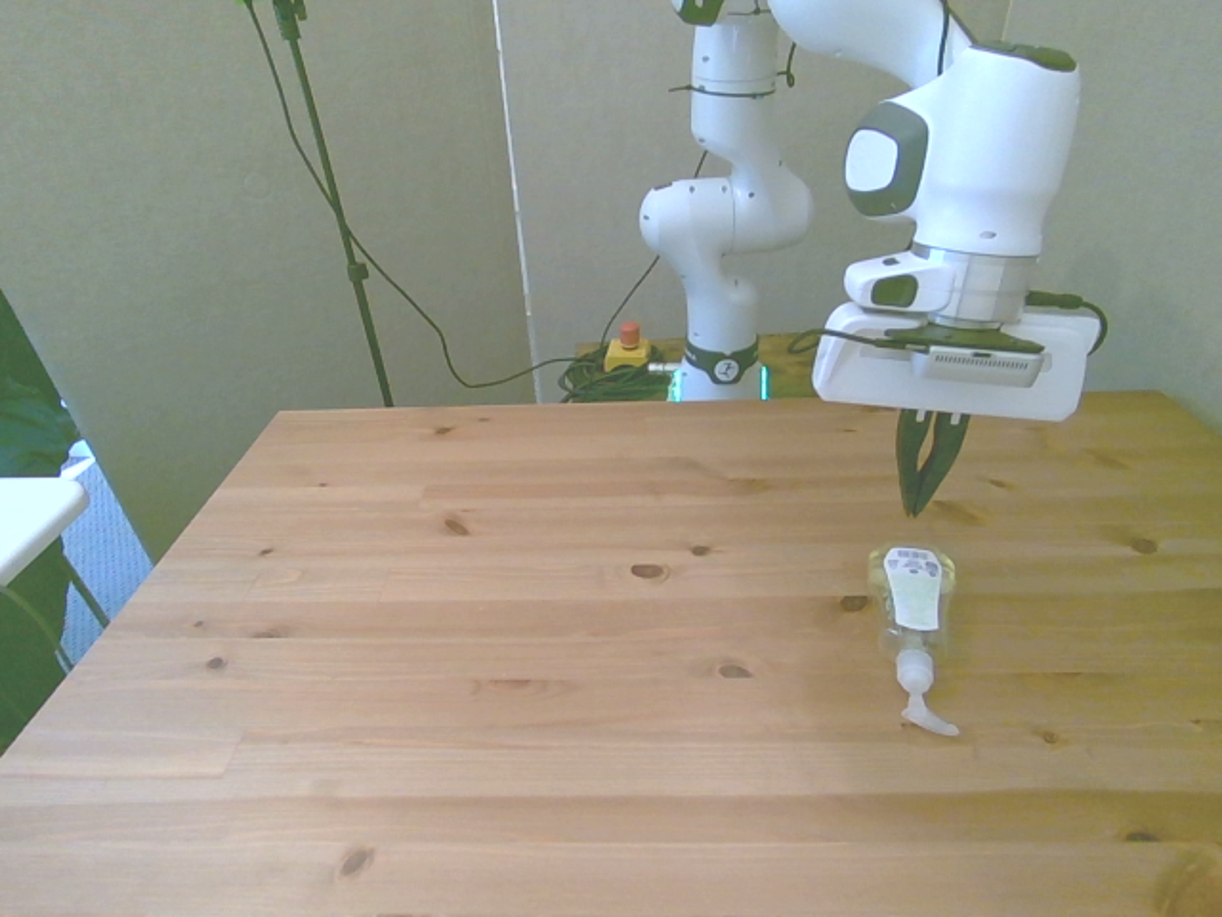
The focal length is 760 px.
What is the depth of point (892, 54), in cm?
68.9
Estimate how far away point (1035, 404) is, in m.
0.572
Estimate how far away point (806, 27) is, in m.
0.688
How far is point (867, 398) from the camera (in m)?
0.589
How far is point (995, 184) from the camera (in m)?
0.495
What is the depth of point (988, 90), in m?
0.485
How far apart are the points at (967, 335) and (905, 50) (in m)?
0.309
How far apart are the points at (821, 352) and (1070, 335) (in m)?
0.175
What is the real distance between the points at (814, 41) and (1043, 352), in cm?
36.1
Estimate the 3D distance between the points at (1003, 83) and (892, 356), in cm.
19.0
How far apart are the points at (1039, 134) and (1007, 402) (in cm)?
19.0
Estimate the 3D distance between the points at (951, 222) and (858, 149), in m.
0.112
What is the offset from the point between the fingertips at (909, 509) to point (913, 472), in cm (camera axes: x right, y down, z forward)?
-0.7, -3.1, -2.5
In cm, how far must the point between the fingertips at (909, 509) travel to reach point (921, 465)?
4.7
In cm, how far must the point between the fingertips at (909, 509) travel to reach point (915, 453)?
5.7
